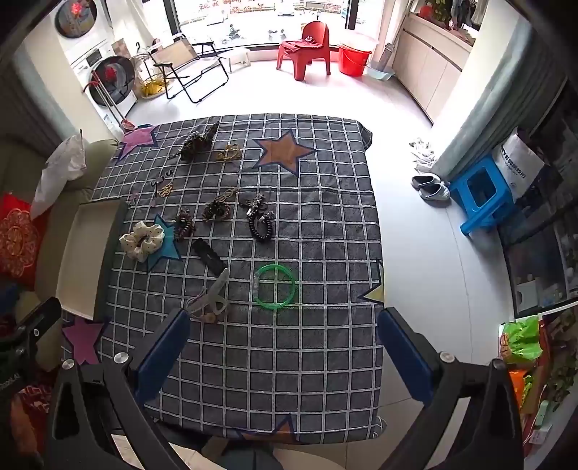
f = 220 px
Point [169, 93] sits 1539 mm from the camera.
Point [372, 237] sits 414 mm from the camera.
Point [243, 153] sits 495 mm from the camera.
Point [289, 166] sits 477 mm from the camera.
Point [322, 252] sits 406 mm from the camera.
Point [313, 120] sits 537 mm from the camera.
